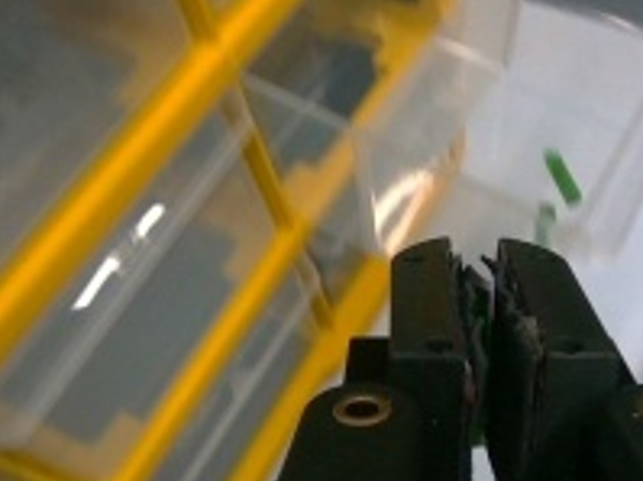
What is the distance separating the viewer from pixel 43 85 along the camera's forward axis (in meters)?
0.168

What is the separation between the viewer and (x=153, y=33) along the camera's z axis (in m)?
0.189

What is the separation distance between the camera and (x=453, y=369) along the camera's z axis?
0.081m

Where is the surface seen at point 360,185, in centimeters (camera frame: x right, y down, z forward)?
(1.3, -1.8, 23.3)

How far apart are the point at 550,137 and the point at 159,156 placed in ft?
0.983

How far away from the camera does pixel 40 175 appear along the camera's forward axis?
0.176 m

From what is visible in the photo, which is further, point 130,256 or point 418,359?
point 130,256

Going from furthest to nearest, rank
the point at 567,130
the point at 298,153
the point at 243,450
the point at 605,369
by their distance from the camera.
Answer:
the point at 567,130
the point at 243,450
the point at 298,153
the point at 605,369

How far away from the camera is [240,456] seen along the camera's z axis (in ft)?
1.089

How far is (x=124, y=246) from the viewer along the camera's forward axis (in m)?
0.194

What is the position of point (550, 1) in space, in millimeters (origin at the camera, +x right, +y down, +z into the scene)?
(91, -94, 272)

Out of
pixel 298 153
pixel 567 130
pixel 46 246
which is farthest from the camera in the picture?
pixel 567 130

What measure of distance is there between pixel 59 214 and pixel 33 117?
0.025 m

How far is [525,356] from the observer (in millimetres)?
82

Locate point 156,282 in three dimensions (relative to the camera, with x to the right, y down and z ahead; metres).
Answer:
(-0.050, 0.013, 0.226)

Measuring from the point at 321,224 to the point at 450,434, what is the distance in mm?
198

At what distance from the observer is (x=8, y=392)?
177 mm

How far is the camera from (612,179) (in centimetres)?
18.5

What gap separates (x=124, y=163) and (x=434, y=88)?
0.380 feet

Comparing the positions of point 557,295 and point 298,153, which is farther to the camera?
point 298,153

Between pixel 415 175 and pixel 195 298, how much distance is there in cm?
9.1

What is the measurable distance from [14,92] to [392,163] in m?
0.099
